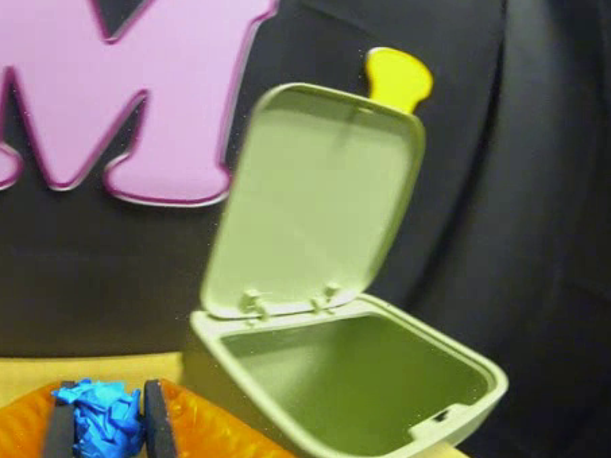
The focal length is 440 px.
1. Distance of pixel (309, 346) from the lens?
15.6 inches
2. Where along the depth axis is pixel (399, 77), counting from the camera?
22.6 inches
3. Is pixel (441, 6) in front of pixel (236, 186), as seen from the camera? Yes or no?
No
4. Does pixel (336, 173) appear deeper in the image than pixel (62, 278)? Yes or no?
No
5. From where this photo was taken, how far away is pixel (290, 290)?
13.8 inches
6. Based on this photo, what's the distance between pixel (399, 77) and pixel (336, 173)?
13.2 inches
